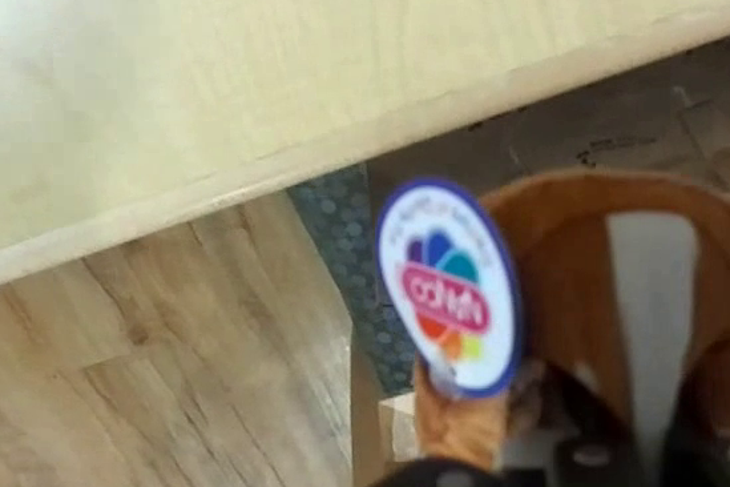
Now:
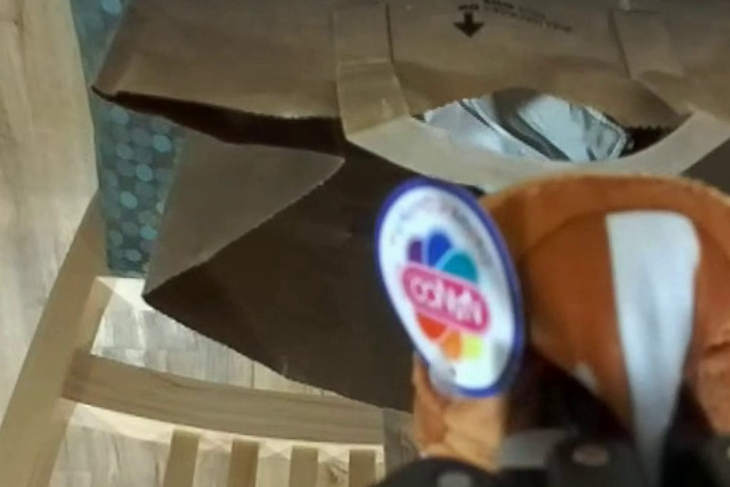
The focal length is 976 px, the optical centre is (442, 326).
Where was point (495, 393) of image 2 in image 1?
moved
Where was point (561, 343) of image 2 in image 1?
moved
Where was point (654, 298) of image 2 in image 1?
moved
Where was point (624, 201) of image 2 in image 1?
moved
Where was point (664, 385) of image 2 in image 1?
moved
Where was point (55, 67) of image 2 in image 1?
[281, 248]
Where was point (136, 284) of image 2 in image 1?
[408, 397]
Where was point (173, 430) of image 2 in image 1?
out of view
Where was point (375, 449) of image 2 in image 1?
hidden
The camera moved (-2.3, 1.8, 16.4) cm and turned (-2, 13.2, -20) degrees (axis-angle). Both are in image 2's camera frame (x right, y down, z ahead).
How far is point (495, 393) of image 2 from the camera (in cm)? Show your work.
In image 1: it moved, so can't triangulate
Estimated depth ~ 15.2 cm
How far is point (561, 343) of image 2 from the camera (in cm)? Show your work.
In image 1: it moved, so can't triangulate
Estimated depth ~ 14.8 cm
